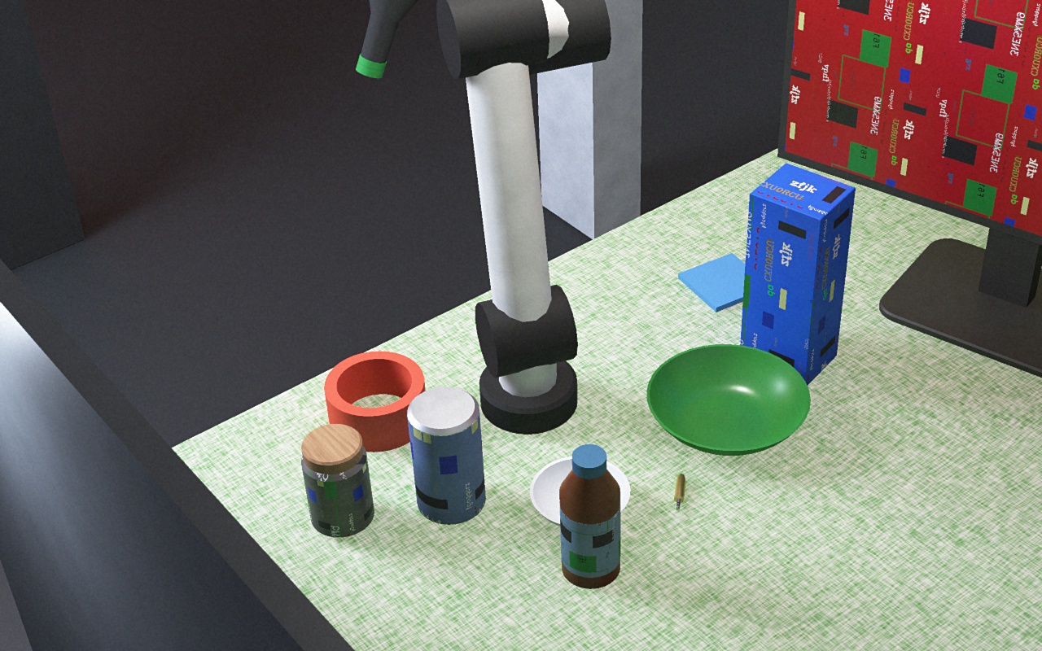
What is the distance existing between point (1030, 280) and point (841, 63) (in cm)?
30.6

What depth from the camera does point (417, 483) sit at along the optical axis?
1.462 meters

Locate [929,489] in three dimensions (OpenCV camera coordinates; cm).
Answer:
(38.9, 15.6, 148.9)

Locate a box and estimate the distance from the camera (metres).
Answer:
(797,268), 1.527 metres

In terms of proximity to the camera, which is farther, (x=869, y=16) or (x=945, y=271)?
(x=945, y=271)

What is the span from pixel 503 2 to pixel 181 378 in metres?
1.547

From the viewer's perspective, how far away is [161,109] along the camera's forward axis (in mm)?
3498

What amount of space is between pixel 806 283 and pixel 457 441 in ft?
1.268

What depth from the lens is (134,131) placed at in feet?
11.244

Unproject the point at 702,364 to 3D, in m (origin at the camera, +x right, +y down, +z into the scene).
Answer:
(0.187, 0.041, 1.610)

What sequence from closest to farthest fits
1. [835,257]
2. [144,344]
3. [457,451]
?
[457,451] → [835,257] → [144,344]

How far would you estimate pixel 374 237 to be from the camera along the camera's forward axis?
3074 mm

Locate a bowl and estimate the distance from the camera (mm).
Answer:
(728,399), 1596 mm

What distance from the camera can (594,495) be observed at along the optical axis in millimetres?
1344

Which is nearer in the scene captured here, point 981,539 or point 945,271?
point 981,539

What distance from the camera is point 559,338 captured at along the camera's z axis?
151.9 centimetres

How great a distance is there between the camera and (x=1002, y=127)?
1574 mm

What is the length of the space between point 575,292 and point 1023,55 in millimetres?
537

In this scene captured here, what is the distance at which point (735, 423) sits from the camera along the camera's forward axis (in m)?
1.566
